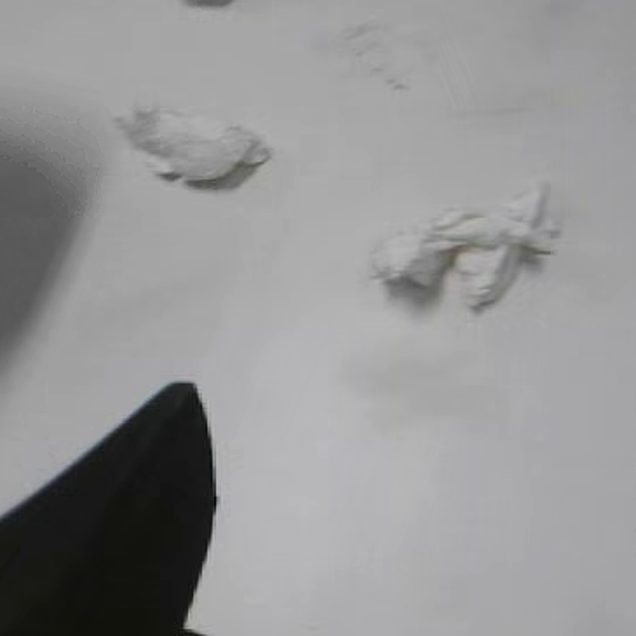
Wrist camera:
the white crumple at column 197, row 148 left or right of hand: Left
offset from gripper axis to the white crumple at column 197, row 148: Left by 10 cm; down by 4 cm
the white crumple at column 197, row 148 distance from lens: 40 cm
